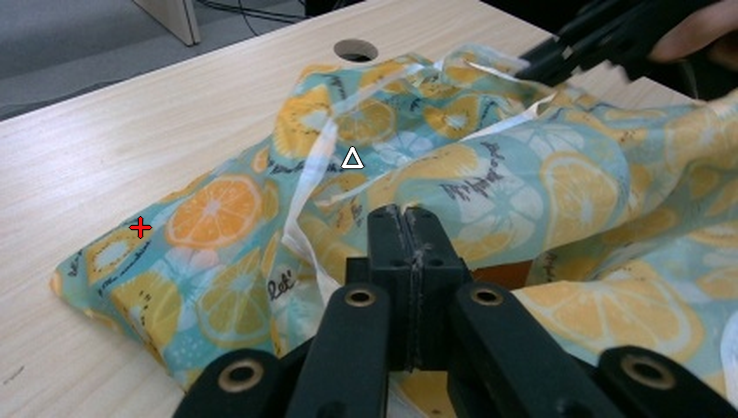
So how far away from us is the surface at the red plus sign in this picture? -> 0.219 meters.
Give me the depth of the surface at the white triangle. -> Roughly 0.242 meters.
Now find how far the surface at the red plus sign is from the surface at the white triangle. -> About 0.132 meters apart.
